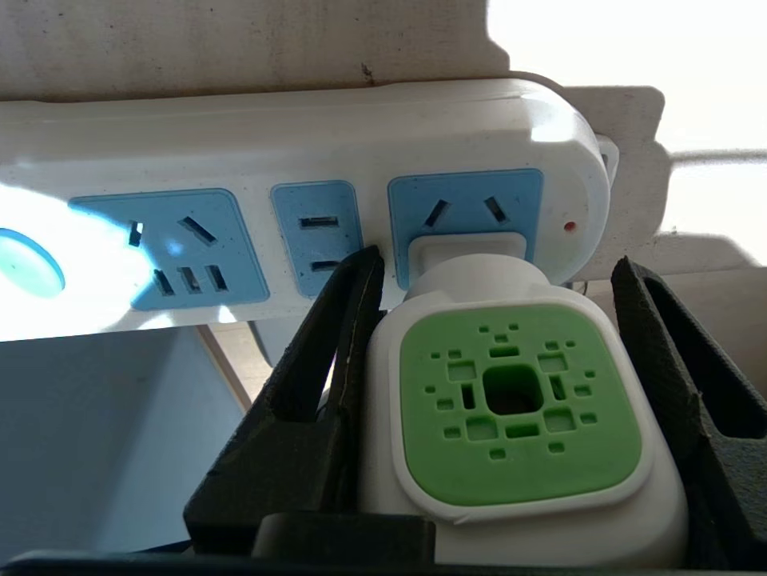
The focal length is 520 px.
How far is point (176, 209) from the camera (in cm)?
12.6
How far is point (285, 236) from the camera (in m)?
0.14
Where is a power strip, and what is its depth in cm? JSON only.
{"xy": [165, 213], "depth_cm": 12.7}
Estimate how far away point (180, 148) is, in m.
0.12
